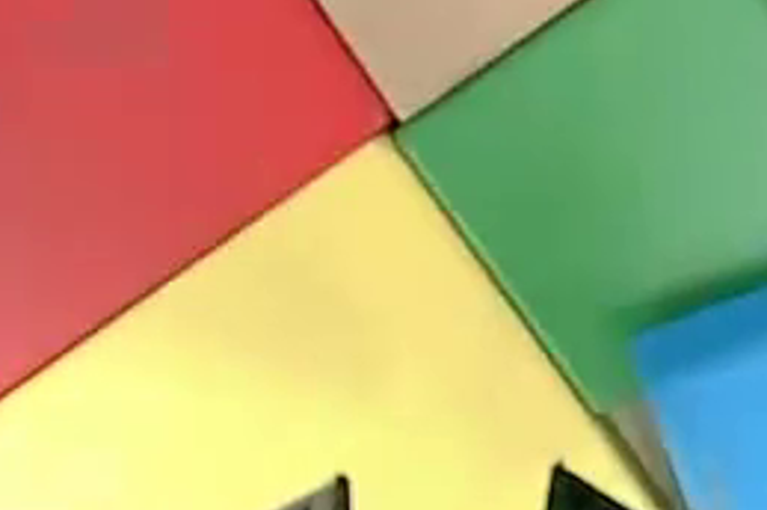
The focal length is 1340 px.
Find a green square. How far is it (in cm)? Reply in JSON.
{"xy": [655, 158], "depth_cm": 12.2}
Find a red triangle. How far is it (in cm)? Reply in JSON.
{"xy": [108, 72], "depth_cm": 12.4}
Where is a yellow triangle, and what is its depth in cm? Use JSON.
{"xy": [345, 339], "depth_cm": 13.6}
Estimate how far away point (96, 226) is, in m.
0.13
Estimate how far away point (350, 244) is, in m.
0.13
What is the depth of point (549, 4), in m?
0.12
